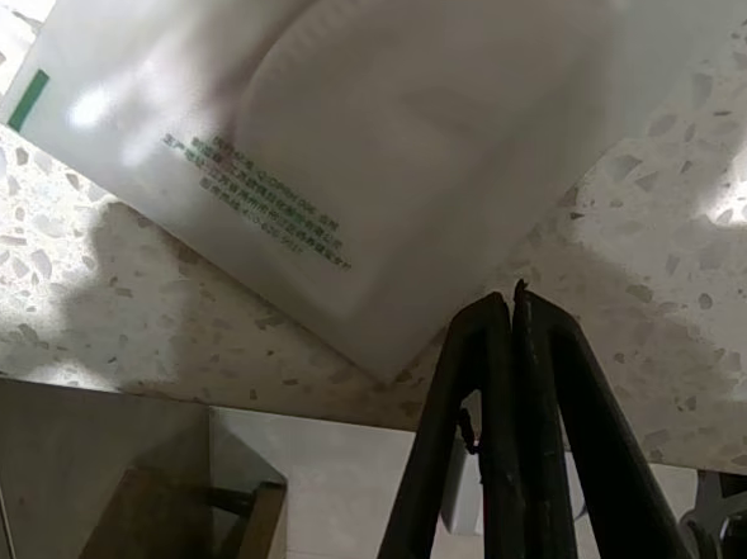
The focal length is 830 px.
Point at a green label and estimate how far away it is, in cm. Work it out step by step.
Pixel: (236, 180)
Edge pixels: (181, 139), (349, 263)
Span in pixels = √((349 − 181)² + (263 − 139)²) = 209 px
True span ≈ 2.9 cm
Depth = focal length × true span ÷ span in pixels = 830 × 2.9 ÷ 209 = 11.5 cm
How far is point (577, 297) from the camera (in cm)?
12.8
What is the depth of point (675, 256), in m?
0.123
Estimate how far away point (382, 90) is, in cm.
11.1
